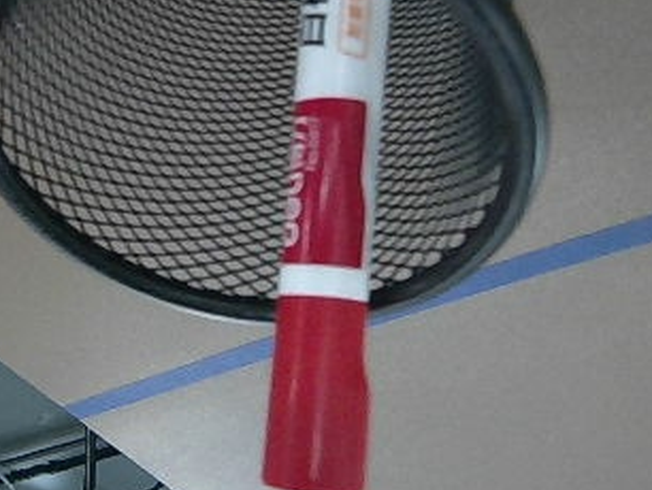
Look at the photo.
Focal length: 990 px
**Question:** How far is the spot at (408,352) located from the spot at (335,75)?
A. 52 mm
B. 108 mm
C. 228 mm
**Answer:** C. 228 mm

**Question:** how far is the spot at (22,43) from the spot at (503,205) in real life
A. 84 mm
B. 29 mm
C. 49 mm
D. 17 mm
**Answer:** A. 84 mm

**Question:** What's the range from the camera to the spot at (420,344)?
A. 193 mm
B. 108 mm
C. 346 mm
**Answer:** C. 346 mm

**Question:** closer to camera: the spot at (15,30) or the spot at (569,363)?
A. the spot at (15,30)
B. the spot at (569,363)
**Answer:** A. the spot at (15,30)

